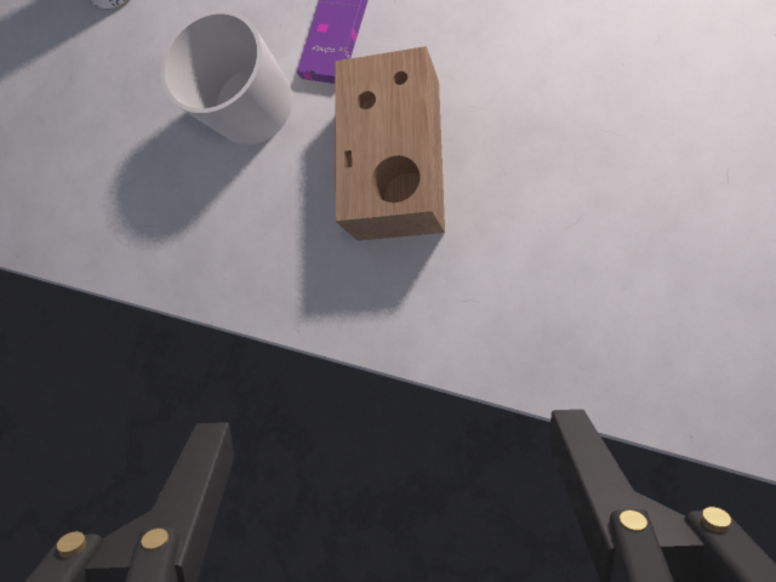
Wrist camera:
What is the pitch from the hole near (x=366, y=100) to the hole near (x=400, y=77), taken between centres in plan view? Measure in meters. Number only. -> 0.027
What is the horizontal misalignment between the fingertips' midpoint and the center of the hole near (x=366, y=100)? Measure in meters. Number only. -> 0.226
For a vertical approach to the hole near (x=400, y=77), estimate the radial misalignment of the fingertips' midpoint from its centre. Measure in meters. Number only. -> 0.232
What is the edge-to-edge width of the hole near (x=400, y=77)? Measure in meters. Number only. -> 0.010
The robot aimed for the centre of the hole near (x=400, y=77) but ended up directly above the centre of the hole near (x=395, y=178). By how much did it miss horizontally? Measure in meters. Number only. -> 0.071
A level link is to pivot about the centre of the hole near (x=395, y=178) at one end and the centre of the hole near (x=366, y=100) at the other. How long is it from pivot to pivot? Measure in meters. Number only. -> 0.061
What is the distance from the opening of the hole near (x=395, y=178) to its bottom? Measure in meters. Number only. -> 0.032
